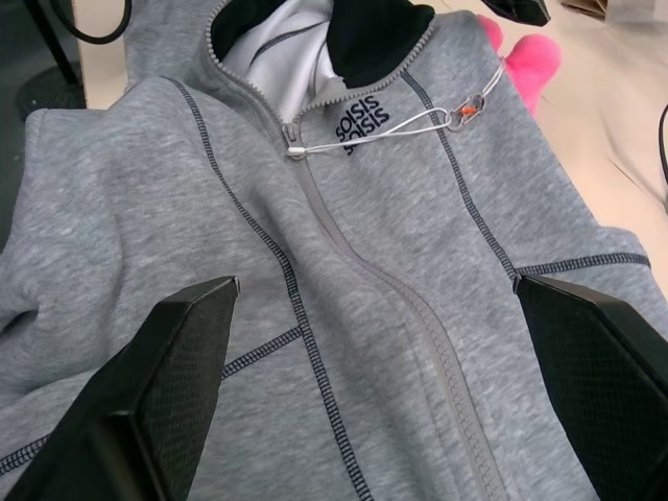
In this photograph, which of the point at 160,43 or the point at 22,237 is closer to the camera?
the point at 22,237

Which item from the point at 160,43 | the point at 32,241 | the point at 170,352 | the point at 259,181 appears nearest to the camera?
the point at 170,352

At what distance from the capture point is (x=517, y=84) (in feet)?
0.94

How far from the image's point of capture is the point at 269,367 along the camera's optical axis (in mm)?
183

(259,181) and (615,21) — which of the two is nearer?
(259,181)

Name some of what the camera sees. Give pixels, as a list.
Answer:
- wire pull-loop (418, 120)

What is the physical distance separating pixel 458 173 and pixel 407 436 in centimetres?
17.3

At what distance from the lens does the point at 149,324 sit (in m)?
0.07

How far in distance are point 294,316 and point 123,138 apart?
111mm

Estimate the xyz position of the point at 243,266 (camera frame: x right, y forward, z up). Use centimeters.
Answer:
(-4.1, 20.1, -0.8)

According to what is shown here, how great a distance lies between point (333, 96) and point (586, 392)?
0.818 ft

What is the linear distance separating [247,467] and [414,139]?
0.707ft

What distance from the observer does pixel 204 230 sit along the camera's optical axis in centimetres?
20.2

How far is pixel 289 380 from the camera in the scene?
0.18 metres

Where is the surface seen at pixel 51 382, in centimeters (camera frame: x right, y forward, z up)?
(-10.0, 14.7, -4.8)

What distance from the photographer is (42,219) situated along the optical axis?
0.513ft

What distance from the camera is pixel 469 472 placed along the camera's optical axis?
0.16 metres

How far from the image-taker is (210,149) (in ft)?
0.73
